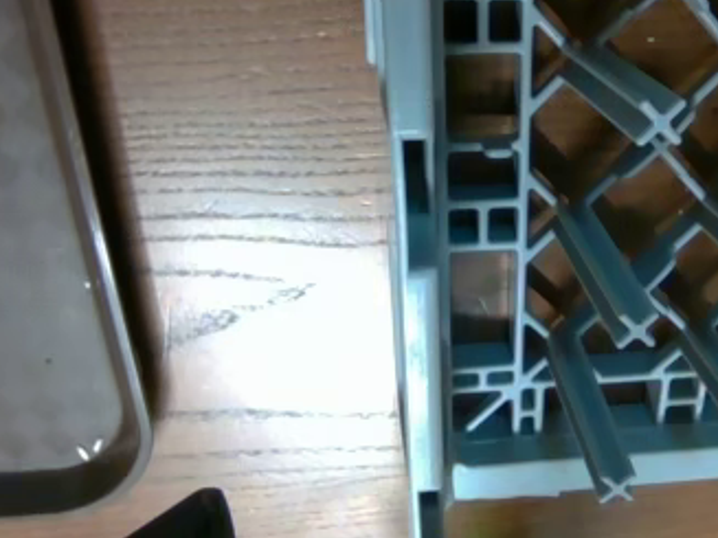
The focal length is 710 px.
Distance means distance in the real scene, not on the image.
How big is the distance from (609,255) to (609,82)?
0.191 ft

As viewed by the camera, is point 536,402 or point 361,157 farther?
point 536,402

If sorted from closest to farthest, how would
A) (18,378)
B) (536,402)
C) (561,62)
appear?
(561,62)
(536,402)
(18,378)

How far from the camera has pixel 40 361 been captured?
0.954 feet

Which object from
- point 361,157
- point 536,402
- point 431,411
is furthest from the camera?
point 536,402

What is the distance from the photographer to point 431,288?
0.160 m

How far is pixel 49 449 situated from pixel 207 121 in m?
0.156

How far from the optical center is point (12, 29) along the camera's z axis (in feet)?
0.778

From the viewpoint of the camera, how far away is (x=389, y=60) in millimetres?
138

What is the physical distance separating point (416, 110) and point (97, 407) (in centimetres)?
21.2

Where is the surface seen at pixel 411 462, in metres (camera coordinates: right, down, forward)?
(0.014, 0.050, 0.182)

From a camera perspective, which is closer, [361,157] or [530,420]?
[361,157]

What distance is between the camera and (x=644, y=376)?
10.43 inches

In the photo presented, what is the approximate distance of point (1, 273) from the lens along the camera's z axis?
27.5 cm

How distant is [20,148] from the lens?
0.254 meters

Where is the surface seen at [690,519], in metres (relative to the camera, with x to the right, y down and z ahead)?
(0.162, 0.123, 0.324)

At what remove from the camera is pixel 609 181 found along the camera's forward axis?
0.232 metres

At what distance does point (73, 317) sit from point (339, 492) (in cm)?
13.2

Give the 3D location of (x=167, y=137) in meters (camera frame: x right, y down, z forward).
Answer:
(-0.062, -0.044, 0.252)

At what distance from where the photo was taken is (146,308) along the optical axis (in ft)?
0.923

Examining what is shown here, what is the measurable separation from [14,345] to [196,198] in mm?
93

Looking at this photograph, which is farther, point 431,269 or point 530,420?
point 530,420

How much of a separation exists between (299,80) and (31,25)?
0.264 ft
